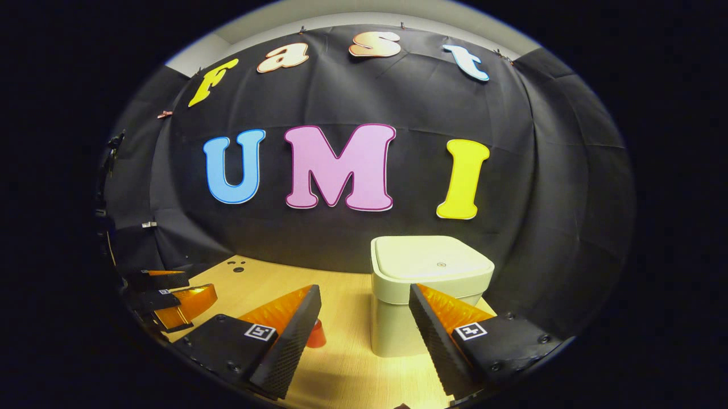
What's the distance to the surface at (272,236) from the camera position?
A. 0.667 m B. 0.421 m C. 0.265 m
A. 0.667 m
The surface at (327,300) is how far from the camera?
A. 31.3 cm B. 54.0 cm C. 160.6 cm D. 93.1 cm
B. 54.0 cm
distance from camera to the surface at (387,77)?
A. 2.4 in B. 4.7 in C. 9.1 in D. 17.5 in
D. 17.5 in
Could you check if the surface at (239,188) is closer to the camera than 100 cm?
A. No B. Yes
B. Yes
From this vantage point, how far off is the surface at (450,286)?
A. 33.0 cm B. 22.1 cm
B. 22.1 cm
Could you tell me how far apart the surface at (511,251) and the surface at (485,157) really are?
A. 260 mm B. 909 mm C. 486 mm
C. 486 mm
